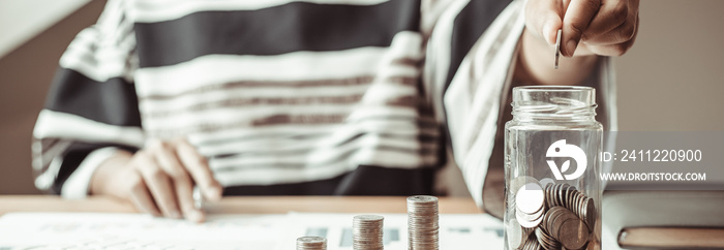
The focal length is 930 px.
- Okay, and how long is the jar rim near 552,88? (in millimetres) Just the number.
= 63
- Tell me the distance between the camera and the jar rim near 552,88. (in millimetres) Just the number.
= 734
